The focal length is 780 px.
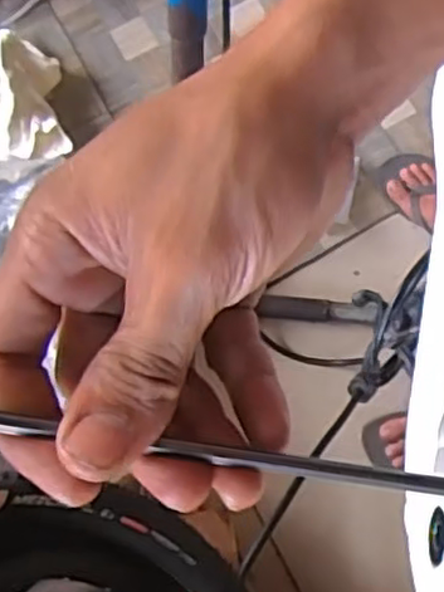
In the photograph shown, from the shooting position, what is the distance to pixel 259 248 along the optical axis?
0.207 m

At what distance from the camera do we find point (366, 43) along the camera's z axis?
220 mm

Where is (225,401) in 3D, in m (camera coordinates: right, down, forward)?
(0.001, 0.031, 0.241)

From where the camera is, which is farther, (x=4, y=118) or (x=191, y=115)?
(x=4, y=118)

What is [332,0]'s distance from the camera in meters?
0.215

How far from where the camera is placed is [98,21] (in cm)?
134.5

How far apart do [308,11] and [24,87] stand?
1111 mm

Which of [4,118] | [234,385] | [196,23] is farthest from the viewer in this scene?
[4,118]

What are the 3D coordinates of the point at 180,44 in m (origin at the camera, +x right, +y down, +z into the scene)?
(-0.047, -0.283, 0.850)

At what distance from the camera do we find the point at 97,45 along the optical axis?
4.387 feet

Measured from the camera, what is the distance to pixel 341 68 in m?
0.217

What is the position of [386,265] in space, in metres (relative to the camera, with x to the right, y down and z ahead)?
(0.274, -0.052, 1.281)

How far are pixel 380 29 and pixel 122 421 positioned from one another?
0.438 ft

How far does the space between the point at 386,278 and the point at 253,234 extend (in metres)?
1.116

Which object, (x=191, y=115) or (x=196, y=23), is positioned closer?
(x=191, y=115)

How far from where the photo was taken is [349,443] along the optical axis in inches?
49.50

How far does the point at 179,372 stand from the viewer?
214 mm

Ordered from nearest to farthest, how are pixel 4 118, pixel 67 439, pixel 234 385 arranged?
pixel 67 439 < pixel 234 385 < pixel 4 118

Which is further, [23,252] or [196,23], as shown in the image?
[196,23]

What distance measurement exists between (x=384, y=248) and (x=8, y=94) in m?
0.655

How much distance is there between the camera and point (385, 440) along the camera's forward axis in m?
1.232

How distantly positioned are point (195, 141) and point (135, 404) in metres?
0.071

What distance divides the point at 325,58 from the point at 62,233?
89 millimetres
